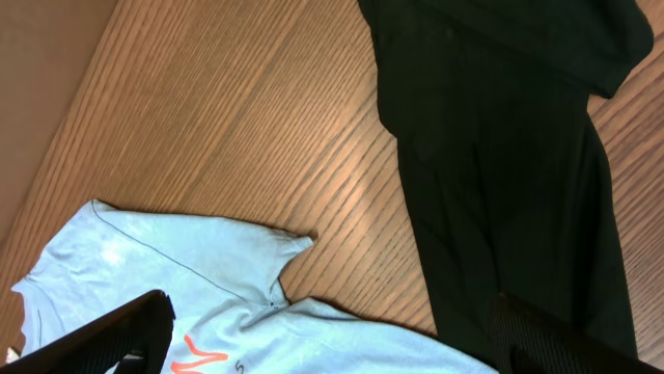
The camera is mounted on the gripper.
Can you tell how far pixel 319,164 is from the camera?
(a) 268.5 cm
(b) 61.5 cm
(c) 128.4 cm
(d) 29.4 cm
(d) 29.4 cm
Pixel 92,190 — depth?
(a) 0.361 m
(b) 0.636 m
(a) 0.361 m
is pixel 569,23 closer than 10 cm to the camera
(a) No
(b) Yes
(a) No
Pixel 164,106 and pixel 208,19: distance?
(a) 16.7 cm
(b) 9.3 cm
(b) 9.3 cm
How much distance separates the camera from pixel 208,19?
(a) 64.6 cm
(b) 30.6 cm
(b) 30.6 cm
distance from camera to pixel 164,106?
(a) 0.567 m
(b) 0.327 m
(b) 0.327 m
